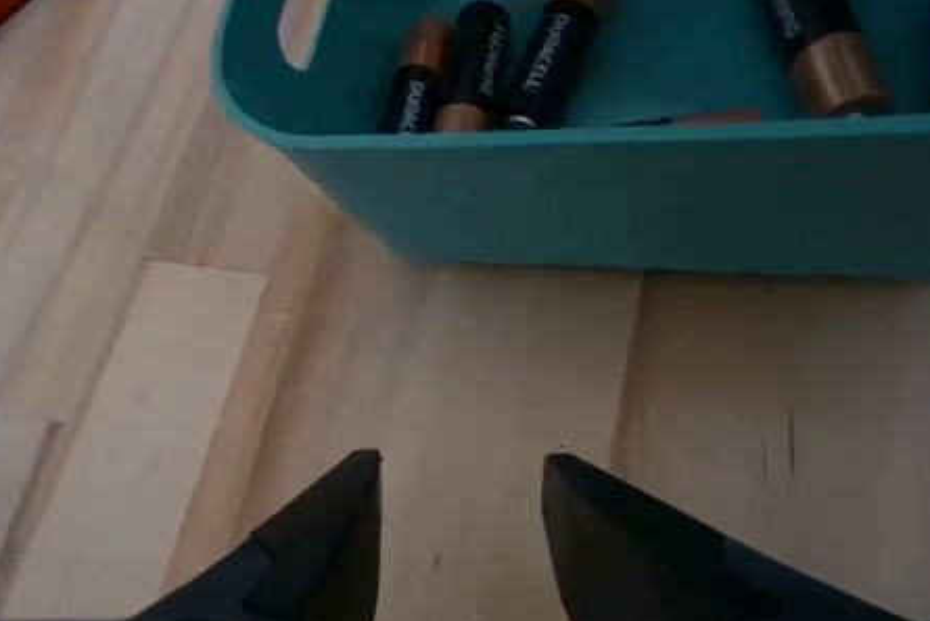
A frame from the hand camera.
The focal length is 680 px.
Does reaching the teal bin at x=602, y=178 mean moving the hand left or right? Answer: right
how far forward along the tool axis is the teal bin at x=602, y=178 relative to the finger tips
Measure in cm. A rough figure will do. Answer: 1 cm
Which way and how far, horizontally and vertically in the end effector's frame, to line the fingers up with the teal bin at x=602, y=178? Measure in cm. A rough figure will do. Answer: 2 cm right; 5 cm up
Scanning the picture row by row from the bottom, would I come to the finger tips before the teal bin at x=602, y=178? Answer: yes
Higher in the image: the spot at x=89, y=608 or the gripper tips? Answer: the gripper tips
